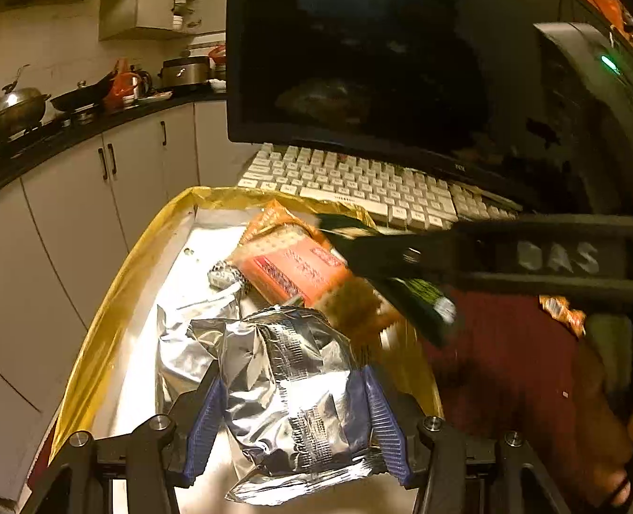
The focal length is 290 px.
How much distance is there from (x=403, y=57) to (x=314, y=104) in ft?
0.485

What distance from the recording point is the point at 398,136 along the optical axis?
15.48 inches

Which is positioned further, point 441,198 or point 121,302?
point 441,198

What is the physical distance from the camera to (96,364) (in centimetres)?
11.5

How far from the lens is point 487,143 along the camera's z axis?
37.3 cm

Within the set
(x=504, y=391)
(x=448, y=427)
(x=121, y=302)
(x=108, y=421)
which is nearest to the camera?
(x=448, y=427)

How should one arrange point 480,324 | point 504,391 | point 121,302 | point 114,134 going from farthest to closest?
point 114,134 → point 480,324 → point 504,391 → point 121,302

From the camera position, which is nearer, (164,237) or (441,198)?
(164,237)

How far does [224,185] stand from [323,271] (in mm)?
1619

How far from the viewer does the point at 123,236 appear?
1.018m

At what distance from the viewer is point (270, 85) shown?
1.186ft

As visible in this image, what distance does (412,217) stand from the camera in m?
0.331

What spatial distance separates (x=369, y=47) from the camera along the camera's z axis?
1.031ft

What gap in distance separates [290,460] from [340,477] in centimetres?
2.2

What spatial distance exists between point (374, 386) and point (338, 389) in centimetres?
1.4

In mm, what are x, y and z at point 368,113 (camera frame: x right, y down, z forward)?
(77, -208, 378)

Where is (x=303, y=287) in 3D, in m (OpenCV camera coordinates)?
(-0.008, 0.019, 0.182)

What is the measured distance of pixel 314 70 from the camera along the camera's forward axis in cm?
34.4

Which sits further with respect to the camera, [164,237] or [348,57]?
[348,57]

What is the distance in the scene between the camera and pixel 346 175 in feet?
1.228

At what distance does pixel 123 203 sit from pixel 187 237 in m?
0.997

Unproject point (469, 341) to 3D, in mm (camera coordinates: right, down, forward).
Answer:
(135, 69, 219)

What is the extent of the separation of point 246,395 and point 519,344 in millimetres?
258
